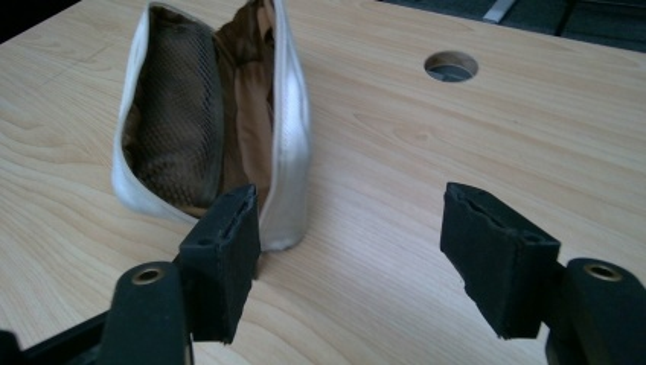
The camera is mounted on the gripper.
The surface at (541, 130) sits 0.260 meters from the camera.
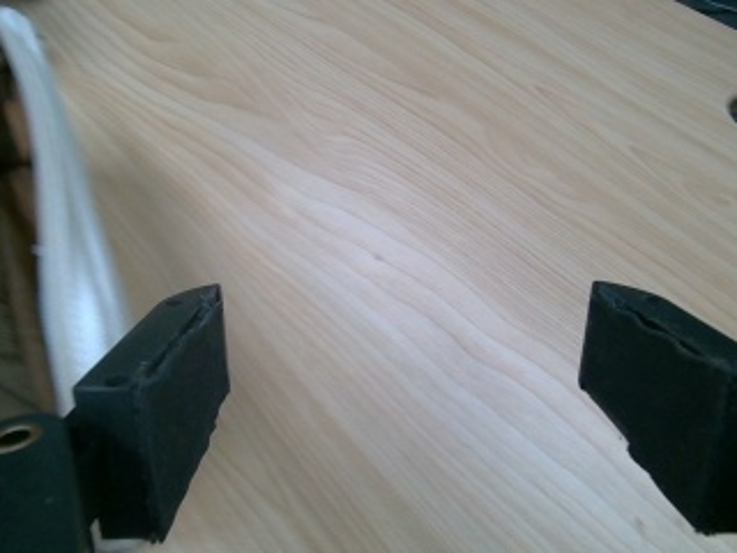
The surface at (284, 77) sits 0.339 meters from the camera.
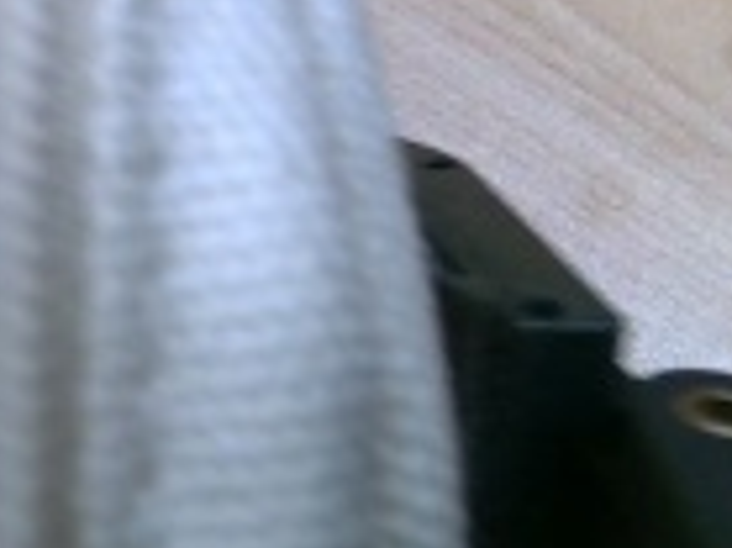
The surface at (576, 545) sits 0.083 meters from the camera.
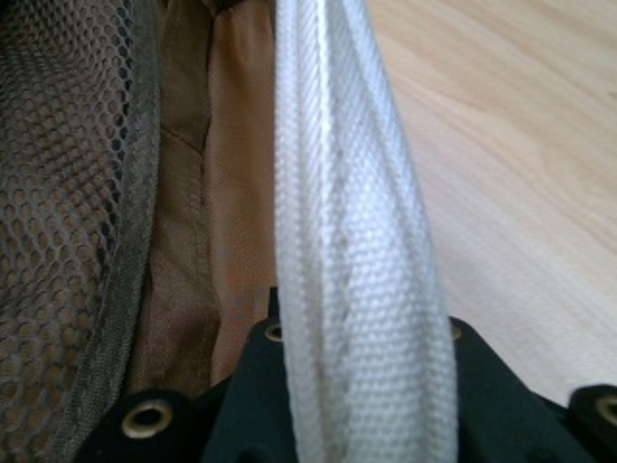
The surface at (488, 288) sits 0.215 meters from the camera.
